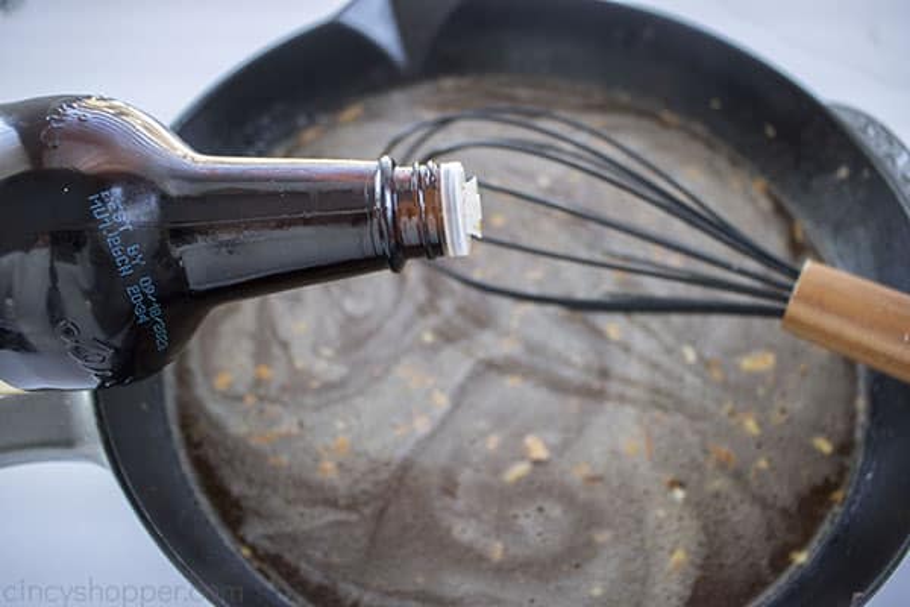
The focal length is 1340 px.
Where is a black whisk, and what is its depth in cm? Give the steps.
Pixel: (630, 179)
Endpoints: (414, 125), (784, 304)
Apparent size = √((784 − 414)² + (304 − 125)²) = 411 px
Actual size ≈ 14.4 cm
Distance from the camera = focal length × actual size ÷ apparent size = 1340 × 14.4 ÷ 411 = 46.9 cm
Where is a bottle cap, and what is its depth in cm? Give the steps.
Pixel: (460, 208)
Endpoints: (455, 163), (463, 255)
Apparent size = √((463 − 455)² + (255 − 163)²) = 92 px
Actual size ≈ 2.3 cm
Distance from the camera = focal length × actual size ÷ apparent size = 1340 × 2.3 ÷ 92 = 33.5 cm
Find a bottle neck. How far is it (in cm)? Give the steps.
Pixel: (298, 220)
Endpoints: (170, 229), (443, 214)
Apparent size = √((443 − 170)² + (229 − 214)²) = 273 px
Actual size ≈ 6.8 cm
Distance from the camera = focal length × actual size ÷ apparent size = 1340 × 6.8 ÷ 273 = 33.4 cm
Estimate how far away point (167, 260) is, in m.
0.339
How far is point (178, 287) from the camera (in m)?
0.344
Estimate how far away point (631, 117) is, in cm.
51.7
